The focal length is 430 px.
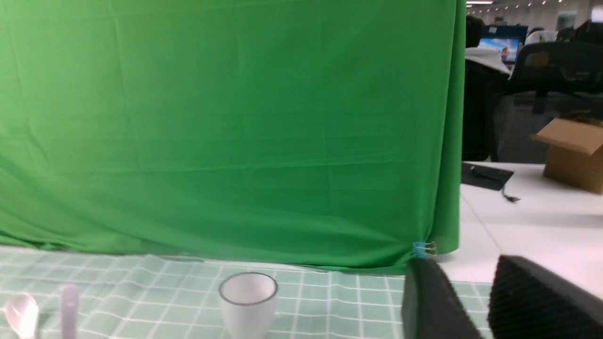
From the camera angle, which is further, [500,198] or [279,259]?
[500,198]

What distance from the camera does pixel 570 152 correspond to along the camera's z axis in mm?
1216

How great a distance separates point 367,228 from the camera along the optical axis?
2.448 ft

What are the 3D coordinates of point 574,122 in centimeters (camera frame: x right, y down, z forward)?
(79.2, -16.4, 128.4)

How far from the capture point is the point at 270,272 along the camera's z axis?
74.1 cm

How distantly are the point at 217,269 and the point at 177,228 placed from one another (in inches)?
4.32

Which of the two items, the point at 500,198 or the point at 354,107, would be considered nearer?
the point at 354,107

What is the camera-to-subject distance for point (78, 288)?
2.207 ft

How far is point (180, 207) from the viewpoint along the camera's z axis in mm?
766

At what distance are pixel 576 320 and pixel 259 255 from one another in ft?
2.337

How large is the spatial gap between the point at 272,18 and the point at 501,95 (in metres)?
1.509

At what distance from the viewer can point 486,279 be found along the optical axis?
74.0 cm

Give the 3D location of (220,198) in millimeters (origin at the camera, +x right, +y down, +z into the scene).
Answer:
(-158, 37, 755)

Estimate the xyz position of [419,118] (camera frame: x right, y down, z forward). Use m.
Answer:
(0.175, -0.093, 0.681)

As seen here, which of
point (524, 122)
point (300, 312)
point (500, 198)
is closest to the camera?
point (300, 312)

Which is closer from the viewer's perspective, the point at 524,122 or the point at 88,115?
the point at 88,115

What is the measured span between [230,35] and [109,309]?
44.7 centimetres

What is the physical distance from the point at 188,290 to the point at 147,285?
6.7 centimetres

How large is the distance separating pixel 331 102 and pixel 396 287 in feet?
1.056

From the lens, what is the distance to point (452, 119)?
0.699 m

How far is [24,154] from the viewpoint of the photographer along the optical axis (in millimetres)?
764

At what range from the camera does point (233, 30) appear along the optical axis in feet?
2.177

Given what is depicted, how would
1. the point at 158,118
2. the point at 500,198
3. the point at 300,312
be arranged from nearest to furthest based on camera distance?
1. the point at 300,312
2. the point at 158,118
3. the point at 500,198
